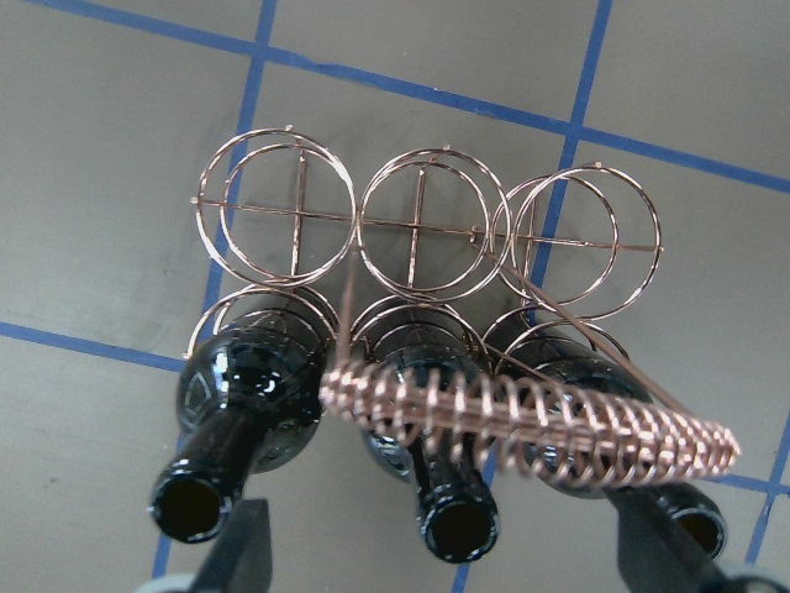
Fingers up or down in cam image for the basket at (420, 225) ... Up
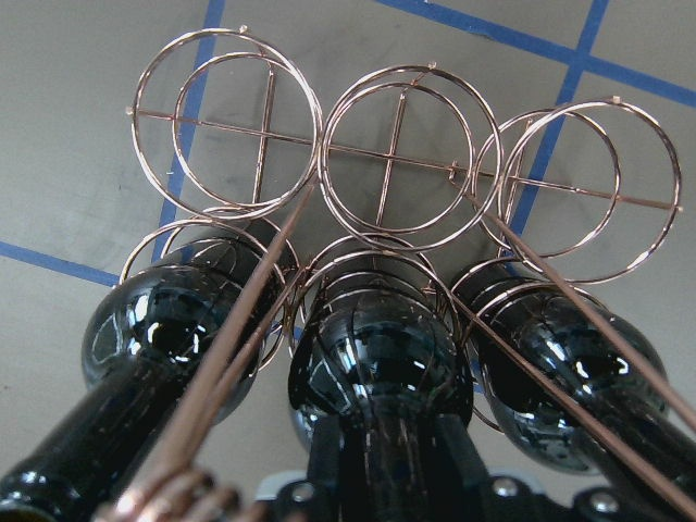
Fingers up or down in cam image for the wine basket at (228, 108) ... Up
